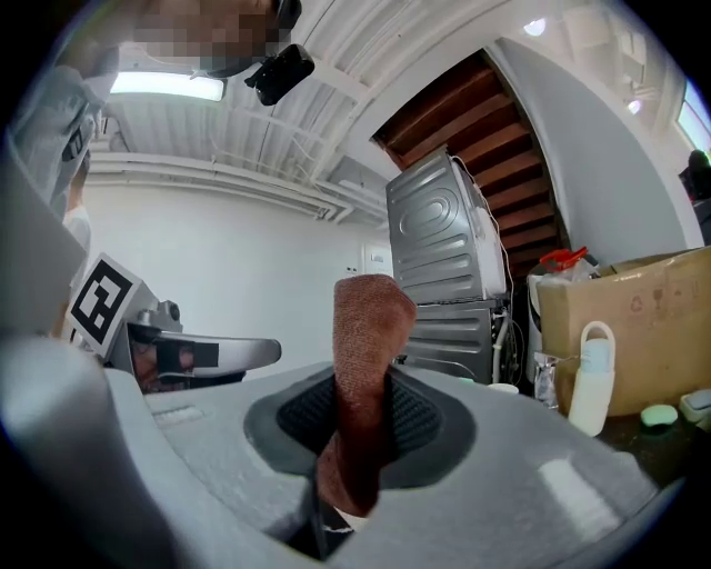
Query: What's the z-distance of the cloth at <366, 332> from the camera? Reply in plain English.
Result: The cloth at <366, 332> lies at roughly 89 mm from the camera.
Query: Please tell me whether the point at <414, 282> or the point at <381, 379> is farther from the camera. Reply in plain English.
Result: Of the point at <414, 282> and the point at <381, 379>, the one with the larger depth is the point at <414, 282>.
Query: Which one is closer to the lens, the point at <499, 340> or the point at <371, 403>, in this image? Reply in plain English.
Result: Looking at the point at <499, 340> and the point at <371, 403>, what sits nearer the lens is the point at <371, 403>.
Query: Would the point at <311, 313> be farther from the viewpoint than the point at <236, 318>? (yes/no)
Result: yes
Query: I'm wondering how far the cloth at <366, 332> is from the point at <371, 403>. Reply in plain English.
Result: Measured in 3D, the distance from the point at <371, 403> to the cloth at <366, 332> is 40 mm.
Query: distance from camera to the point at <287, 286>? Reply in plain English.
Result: From the viewpoint of this photo, the point at <287, 286> is 1991 mm away.
